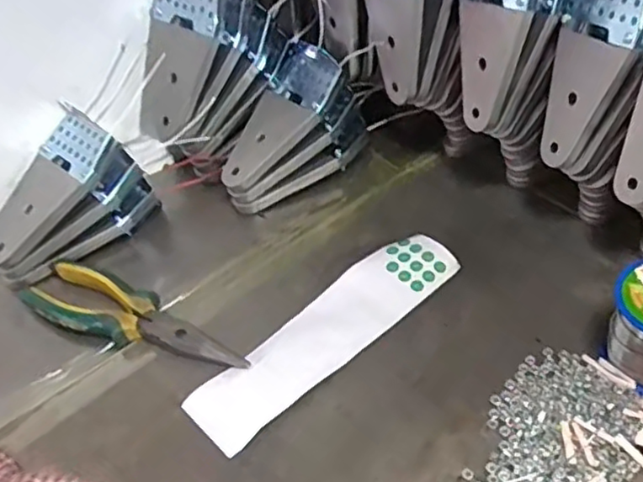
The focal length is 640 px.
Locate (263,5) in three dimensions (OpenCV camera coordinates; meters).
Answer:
(-0.047, -0.199, 0.573)

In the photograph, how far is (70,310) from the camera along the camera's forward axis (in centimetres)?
49.8

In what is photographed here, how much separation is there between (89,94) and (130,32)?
63 millimetres

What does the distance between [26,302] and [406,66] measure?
0.346 meters

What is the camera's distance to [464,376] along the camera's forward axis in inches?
16.53

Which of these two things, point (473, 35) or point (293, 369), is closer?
point (293, 369)

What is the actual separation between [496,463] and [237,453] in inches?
6.40

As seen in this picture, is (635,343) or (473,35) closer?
(635,343)

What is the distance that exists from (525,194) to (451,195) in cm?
6.4

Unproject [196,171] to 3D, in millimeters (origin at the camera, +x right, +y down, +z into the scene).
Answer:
(-113, -63, 616)

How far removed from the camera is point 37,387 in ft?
1.559

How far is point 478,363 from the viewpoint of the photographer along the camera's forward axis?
425 mm

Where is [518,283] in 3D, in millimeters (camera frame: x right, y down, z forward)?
(151, 33, 472)

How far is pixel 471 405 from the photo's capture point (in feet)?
1.318

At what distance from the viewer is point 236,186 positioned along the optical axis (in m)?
0.568

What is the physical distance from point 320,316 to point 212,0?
26.5 cm

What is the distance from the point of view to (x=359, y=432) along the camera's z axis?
39.8 centimetres

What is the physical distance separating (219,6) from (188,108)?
3.37 inches

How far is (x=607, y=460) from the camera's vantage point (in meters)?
0.355

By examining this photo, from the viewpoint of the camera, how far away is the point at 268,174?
22.41 inches

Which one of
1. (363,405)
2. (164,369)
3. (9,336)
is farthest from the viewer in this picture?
(9,336)

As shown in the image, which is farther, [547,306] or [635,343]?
[547,306]

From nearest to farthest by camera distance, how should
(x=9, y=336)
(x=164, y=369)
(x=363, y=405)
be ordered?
(x=363, y=405), (x=164, y=369), (x=9, y=336)
